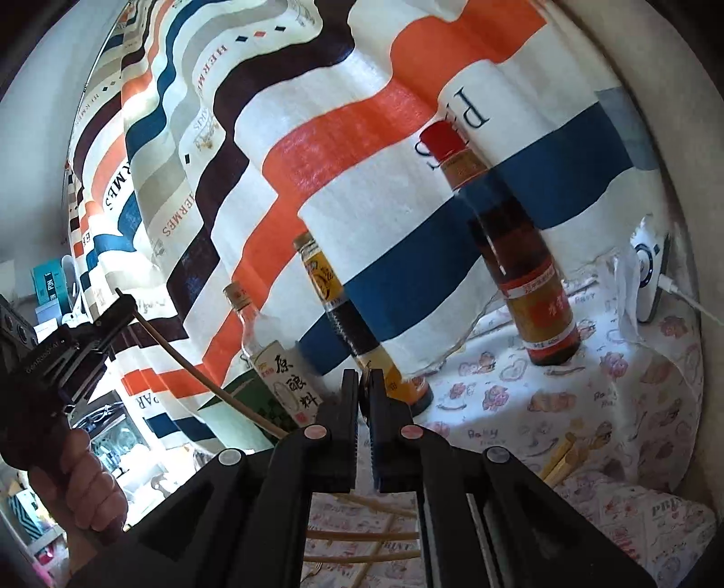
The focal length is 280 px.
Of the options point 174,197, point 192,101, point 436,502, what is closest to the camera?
point 436,502

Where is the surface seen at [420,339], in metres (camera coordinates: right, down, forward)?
(0.052, 0.030, 0.241)

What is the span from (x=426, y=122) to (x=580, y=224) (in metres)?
0.172

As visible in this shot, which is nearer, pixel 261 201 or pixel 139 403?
pixel 261 201

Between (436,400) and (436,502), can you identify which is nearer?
(436,502)

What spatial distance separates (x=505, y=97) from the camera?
14.2 cm

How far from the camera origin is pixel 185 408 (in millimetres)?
498

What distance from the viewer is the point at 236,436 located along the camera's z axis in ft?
1.257

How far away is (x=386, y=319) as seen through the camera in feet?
0.797

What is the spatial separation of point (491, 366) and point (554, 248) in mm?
161

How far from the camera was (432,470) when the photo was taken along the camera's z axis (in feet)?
0.196

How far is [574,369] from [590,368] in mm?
16

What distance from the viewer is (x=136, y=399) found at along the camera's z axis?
564mm

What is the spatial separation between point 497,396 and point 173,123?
0.591 meters

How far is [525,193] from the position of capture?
183mm

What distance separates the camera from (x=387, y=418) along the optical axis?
8.7cm

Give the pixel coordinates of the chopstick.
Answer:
[203,377]

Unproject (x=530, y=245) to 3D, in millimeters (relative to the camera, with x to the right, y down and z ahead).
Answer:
(146, -52, 206)
